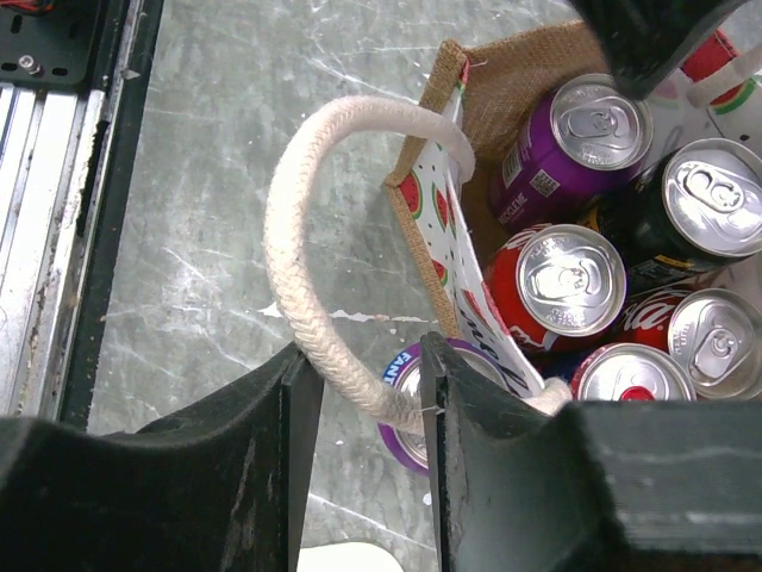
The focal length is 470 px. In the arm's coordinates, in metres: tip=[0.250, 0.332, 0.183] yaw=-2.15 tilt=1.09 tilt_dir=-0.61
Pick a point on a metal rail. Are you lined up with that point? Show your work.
Metal rail: pixel (49, 203)
Going straight down, the gripper lands at: (369, 360)
Error right in the picture ≈ -0.226 m
Error up in the picture ≈ 0.107 m
Picture right, in the arm's axes = (cos(yaw), sin(yaw)) = (cos(-2.15), sin(-2.15)) = (-0.547, -0.837)
Picture up, in the arm's axes = (-sin(yaw), cos(yaw)) = (0.837, -0.547)
Move = error right · picture right + error up · picture up = -0.226 · (-0.547, -0.837) + 0.107 · (0.837, -0.547) = (0.213, 0.131) m
Target = tip + move = (0.250, 0.332) + (0.213, 0.131) = (0.463, 0.463) m
Distance to move = √(0.213² + 0.131²) = 0.250 m
Lined up (within 0.02 m)? 0.250 ≥ 0.02, so no
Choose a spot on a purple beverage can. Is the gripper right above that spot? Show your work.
Purple beverage can: pixel (572, 150)
Going straight down, the gripper lands at: (369, 360)
Error right in the picture ≈ 0.097 m
Error up in the picture ≈ 0.098 m
Picture right, in the arm's axes = (cos(yaw), sin(yaw)) = (cos(-2.15), sin(-2.15)) = (-0.547, -0.837)
Picture up, in the arm's axes = (-sin(yaw), cos(yaw)) = (0.837, -0.547)
Move = error right · picture right + error up · picture up = 0.097 · (-0.547, -0.837) + 0.098 · (0.837, -0.547) = (0.029, -0.135) m
Target = tip + move = (0.250, 0.332) + (0.029, -0.135) = (0.279, 0.197) m
Distance to move = √(0.029² + (-0.135)²) = 0.138 m
Lined up (within 0.02 m)? 0.138 ≥ 0.02, so no
